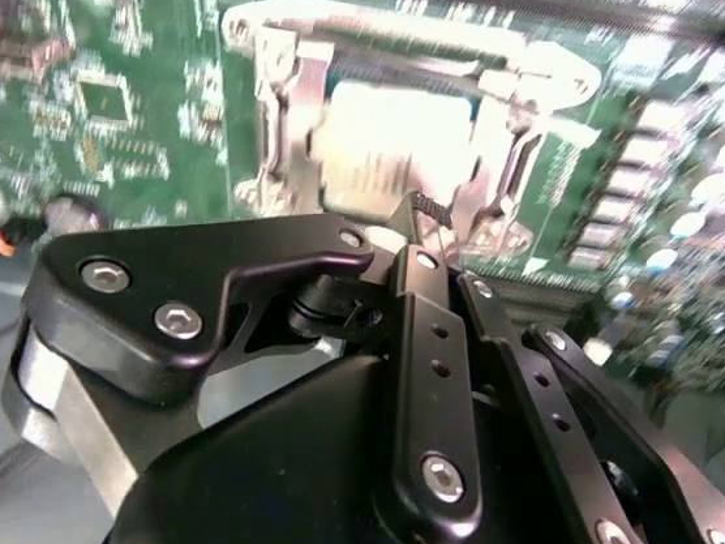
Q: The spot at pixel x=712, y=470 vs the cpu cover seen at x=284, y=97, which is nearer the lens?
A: cpu cover seen at x=284, y=97
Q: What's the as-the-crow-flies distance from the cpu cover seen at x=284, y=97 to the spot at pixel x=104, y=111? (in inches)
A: 2.5
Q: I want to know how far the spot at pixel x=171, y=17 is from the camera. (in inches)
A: 5.5
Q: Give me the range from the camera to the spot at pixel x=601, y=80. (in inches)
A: 5.3
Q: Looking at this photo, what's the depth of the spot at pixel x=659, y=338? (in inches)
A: 7.5
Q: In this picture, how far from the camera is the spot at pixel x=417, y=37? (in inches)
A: 5.2
